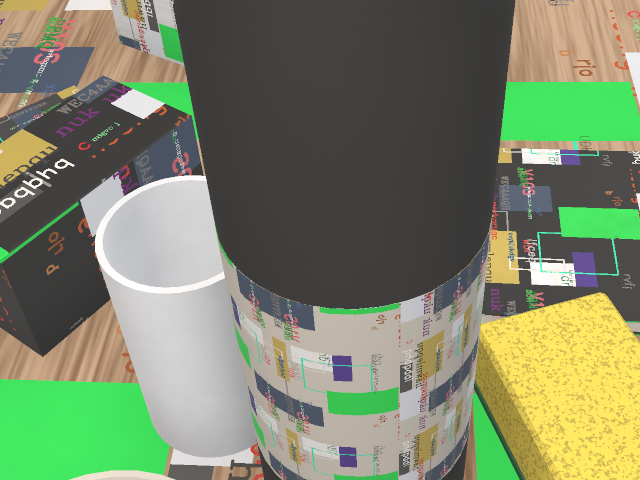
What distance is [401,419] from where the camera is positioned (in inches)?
11.77

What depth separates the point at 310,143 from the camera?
21.5 centimetres

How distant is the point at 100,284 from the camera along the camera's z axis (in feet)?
1.513

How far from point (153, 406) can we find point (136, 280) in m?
0.055

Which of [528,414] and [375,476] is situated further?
[528,414]

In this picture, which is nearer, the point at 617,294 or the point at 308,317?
the point at 308,317

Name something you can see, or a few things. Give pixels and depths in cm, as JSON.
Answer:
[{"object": "mug", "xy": [177, 321], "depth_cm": 33.6}]

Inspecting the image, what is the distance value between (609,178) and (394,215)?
30.7 centimetres

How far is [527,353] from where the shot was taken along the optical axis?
0.384m

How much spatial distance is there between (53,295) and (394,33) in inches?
11.30

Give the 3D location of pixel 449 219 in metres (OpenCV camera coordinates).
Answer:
(0.035, -0.006, 0.243)

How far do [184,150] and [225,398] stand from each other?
15.3 cm

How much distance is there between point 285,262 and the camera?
0.817 feet

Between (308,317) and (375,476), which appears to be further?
(375,476)

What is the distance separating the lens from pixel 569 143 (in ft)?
1.780

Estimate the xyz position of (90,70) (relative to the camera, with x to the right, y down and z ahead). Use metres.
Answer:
(-0.160, -0.118, 0.627)

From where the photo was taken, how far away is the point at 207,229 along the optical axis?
38.8 centimetres

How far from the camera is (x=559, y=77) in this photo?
59.0cm
